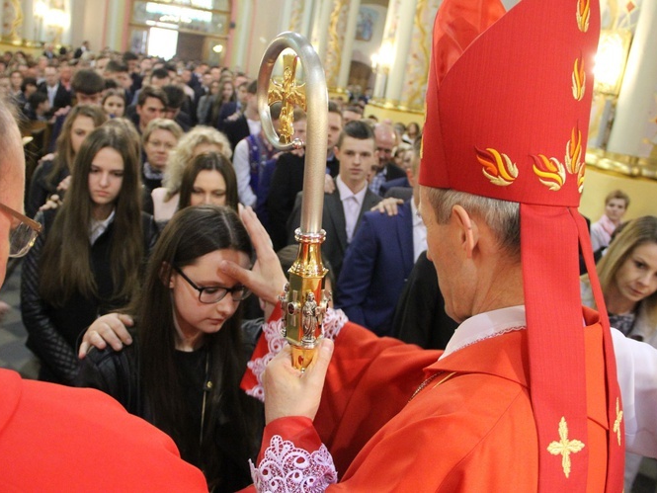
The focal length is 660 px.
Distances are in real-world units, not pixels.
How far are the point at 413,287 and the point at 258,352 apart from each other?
1.06m

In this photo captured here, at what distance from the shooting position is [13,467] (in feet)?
2.50

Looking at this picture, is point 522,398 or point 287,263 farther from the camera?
point 287,263

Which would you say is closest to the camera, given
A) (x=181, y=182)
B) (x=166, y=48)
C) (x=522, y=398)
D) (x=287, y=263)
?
(x=522, y=398)

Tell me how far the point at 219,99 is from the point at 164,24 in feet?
68.7

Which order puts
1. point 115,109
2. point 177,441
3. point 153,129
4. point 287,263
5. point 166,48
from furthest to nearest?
point 166,48, point 115,109, point 153,129, point 287,263, point 177,441

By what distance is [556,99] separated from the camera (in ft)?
4.10

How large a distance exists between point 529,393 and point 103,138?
2.40m

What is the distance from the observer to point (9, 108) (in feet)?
2.88

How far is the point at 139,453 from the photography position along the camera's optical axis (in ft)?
2.84

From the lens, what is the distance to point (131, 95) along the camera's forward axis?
473 inches

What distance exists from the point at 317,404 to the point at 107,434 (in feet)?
1.72

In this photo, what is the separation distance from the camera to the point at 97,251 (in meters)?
2.78

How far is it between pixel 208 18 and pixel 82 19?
584 cm

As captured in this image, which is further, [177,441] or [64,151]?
[64,151]

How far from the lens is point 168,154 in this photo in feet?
14.0

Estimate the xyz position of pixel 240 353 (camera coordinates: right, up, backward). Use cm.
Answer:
(-27, -33, -202)

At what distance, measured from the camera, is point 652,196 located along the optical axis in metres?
5.84

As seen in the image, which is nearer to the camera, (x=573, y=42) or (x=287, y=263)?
(x=573, y=42)

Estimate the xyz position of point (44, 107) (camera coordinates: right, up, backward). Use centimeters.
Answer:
(-337, 165, -785)

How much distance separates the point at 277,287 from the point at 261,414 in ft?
1.50

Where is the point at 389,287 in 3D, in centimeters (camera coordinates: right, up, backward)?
(30, -20, -325)

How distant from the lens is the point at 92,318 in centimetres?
265
